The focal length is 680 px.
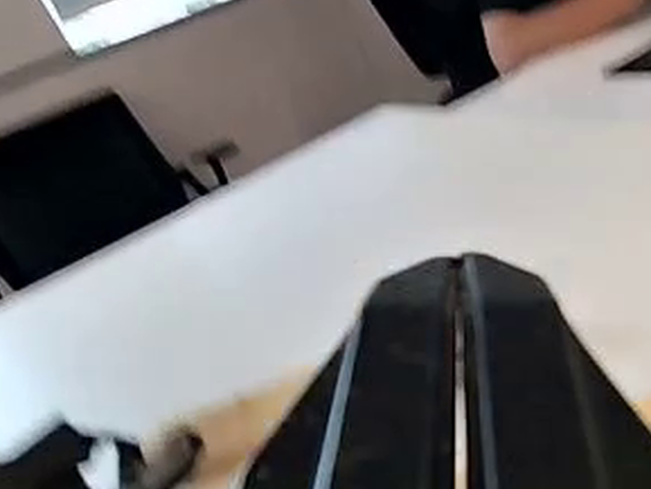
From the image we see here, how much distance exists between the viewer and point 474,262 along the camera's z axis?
0.088 m

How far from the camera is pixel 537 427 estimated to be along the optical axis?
60 mm

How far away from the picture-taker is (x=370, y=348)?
0.233 feet

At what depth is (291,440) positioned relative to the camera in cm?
6.5
